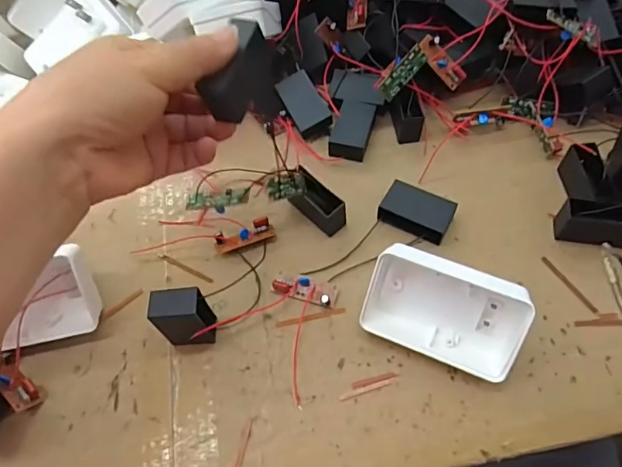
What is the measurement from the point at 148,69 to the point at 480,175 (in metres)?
0.26

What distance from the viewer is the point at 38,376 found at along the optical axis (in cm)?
31.0

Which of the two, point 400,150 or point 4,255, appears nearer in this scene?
point 4,255

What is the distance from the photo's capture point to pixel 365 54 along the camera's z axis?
0.40 m

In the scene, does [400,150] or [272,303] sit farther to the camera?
[400,150]

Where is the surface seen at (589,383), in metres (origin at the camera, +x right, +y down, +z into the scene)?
(0.167, 0.090, 0.289)

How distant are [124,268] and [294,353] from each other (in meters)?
0.14

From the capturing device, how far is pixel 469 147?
38.2cm

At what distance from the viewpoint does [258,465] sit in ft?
0.90

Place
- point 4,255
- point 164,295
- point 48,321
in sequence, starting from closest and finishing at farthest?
point 4,255
point 164,295
point 48,321

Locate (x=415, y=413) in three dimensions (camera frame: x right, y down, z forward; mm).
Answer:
(62, 107, 285)

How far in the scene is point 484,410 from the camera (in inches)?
11.13

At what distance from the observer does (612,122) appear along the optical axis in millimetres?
390

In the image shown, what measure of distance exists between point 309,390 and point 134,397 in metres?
0.11

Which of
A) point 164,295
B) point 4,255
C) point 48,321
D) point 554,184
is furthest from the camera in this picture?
point 554,184

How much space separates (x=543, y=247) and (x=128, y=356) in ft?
0.96

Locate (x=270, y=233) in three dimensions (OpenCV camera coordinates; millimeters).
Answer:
(-29, 0, 348)

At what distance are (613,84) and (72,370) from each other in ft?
1.43

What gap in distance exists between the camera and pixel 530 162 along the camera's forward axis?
377 millimetres

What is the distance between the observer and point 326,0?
16.27 inches

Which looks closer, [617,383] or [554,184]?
[617,383]

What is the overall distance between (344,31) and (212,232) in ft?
0.67

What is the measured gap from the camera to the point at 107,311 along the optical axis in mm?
330
